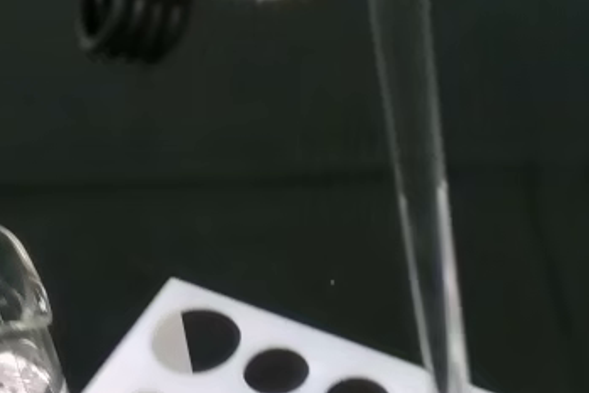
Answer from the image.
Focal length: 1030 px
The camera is 0.359 meters above the table.
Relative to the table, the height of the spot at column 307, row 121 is 0.000 meters.
